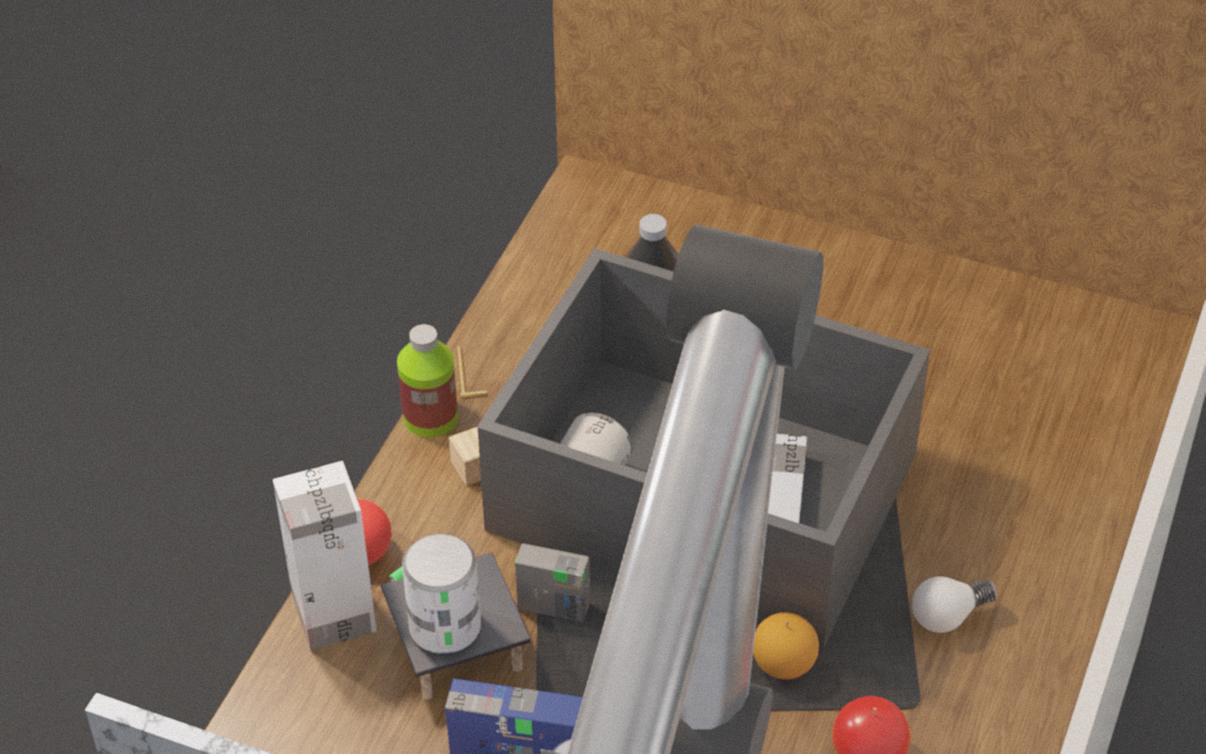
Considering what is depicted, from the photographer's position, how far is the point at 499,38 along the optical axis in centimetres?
422.4

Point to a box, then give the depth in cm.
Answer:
(325, 554), 236.8 cm

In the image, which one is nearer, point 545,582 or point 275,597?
point 545,582

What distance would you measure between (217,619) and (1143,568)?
1.450 meters

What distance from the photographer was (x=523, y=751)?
2333 millimetres

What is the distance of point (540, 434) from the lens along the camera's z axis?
261.7cm

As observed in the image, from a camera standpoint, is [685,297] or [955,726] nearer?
[685,297]

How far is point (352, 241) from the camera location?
385.5 cm

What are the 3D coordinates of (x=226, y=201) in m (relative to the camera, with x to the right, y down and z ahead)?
(-0.635, -0.296, 3.927)

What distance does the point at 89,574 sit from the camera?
3375 millimetres

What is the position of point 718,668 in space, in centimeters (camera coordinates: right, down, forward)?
(10.6, 26.9, 214.7)

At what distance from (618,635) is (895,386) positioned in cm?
85.7

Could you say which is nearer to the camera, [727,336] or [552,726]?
[727,336]

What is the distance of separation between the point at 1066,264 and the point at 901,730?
0.747 meters

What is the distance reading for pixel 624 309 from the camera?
105.15 inches

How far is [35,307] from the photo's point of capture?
3.755 m

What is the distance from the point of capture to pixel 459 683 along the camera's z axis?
2321 millimetres

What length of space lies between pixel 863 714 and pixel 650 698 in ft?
1.967
